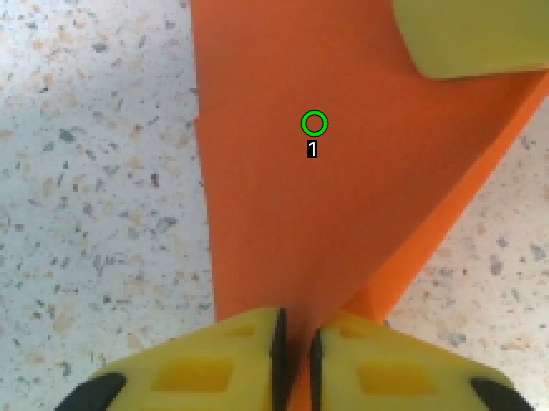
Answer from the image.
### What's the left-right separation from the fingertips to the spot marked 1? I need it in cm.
Right 0.4 cm.

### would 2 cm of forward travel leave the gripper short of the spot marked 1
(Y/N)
Y.

